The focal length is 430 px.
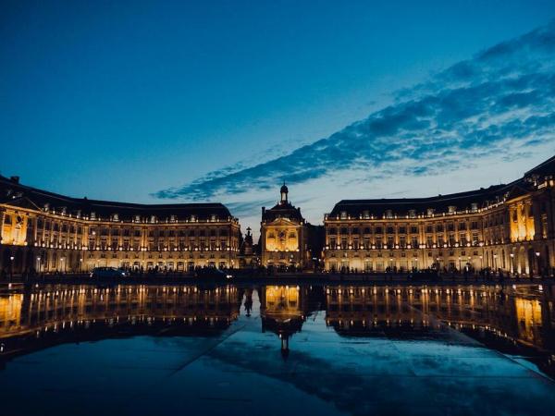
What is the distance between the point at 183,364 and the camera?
8.02 metres

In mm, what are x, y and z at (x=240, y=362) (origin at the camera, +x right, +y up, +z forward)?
(-701, -2971, 8211)

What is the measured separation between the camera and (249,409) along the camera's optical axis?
5715 millimetres

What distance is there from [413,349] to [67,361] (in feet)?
23.4

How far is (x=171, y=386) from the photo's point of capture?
6.64 m

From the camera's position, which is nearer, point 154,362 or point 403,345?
point 154,362

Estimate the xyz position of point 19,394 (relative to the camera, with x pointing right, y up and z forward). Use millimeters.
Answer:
(-3722, -2693, 6188)

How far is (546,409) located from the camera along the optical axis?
18.7ft

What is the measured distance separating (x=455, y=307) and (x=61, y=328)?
617 inches

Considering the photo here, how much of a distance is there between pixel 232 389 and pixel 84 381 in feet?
8.00

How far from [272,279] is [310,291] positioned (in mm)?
21556

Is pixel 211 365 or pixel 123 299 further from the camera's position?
pixel 123 299

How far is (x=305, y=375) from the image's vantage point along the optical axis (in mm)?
7301

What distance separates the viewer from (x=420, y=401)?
600 centimetres

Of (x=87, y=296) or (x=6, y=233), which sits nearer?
(x=87, y=296)

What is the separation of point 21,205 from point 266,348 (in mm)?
84793

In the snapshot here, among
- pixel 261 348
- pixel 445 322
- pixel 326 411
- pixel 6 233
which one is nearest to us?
pixel 326 411

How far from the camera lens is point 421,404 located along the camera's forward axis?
5.89 metres

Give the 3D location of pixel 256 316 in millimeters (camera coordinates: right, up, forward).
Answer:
(-740, -3867, 15234)

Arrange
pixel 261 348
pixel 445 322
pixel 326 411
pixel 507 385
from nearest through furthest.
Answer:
pixel 326 411
pixel 507 385
pixel 261 348
pixel 445 322

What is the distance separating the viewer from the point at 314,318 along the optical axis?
1477 cm

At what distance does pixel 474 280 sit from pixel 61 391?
174 feet

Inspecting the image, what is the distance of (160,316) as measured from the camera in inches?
595
